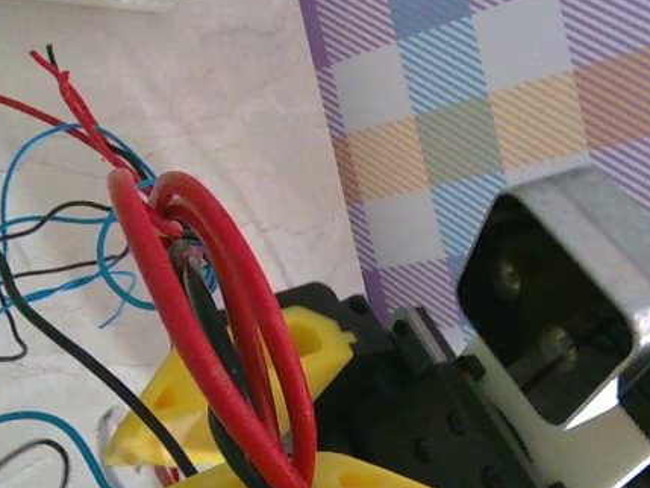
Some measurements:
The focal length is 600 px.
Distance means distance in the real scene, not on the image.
The distance separating the point at (253, 102) and the point at (638, 231) is roughly 45.7 cm.
The point at (253, 102) is at a depth of 53.9 cm.
In this image, the depth of the point at (538, 344) is roughly 13.1 cm.
The point at (418, 81) has a depth from the camera of 70.5 cm.
The range from the camera to the point at (638, 231) is 11.9 cm.
The point at (94, 435) sits 32.4 cm from the camera.
Comparing the point at (632, 394) and the point at (561, 29), the smaller distance from the camera belongs to the point at (632, 394).
